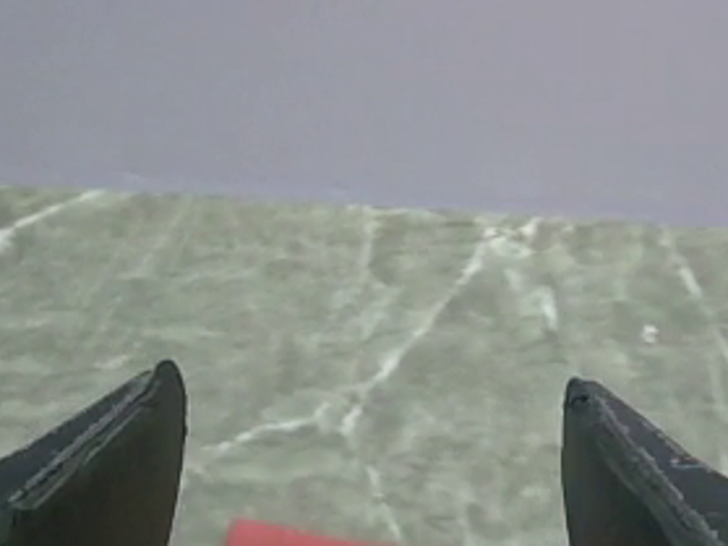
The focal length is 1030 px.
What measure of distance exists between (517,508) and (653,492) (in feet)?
1.381

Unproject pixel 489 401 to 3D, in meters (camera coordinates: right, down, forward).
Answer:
(0.067, 0.068, 0.543)

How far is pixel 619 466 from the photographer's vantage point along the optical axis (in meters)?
0.108

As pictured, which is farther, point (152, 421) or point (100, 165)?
point (100, 165)

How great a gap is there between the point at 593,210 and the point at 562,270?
0.059 m

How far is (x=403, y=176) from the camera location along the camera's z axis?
615 millimetres

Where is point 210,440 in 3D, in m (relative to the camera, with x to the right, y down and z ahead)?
(-0.075, 0.082, 0.504)

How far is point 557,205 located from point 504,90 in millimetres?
103

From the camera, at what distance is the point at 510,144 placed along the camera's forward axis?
60.1 cm

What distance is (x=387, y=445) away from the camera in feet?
1.697

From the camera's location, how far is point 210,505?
18.97 inches

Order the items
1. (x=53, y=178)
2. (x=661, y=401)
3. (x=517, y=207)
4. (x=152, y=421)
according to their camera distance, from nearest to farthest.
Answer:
1. (x=152, y=421)
2. (x=661, y=401)
3. (x=53, y=178)
4. (x=517, y=207)

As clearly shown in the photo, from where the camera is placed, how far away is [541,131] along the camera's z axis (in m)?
0.595

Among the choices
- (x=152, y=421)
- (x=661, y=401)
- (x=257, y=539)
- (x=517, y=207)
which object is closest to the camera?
(x=152, y=421)

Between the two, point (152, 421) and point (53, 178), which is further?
point (53, 178)

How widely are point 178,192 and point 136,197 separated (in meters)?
0.024

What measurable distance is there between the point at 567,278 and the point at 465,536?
0.187 m

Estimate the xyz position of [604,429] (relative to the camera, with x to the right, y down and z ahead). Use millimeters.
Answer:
(28, 18, 119)

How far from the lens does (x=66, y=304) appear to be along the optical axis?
54.4cm

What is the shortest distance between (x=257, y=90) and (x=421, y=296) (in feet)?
0.482

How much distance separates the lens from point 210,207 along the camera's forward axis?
60.3 cm

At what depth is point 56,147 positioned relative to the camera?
1.912ft

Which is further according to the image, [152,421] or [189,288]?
[189,288]
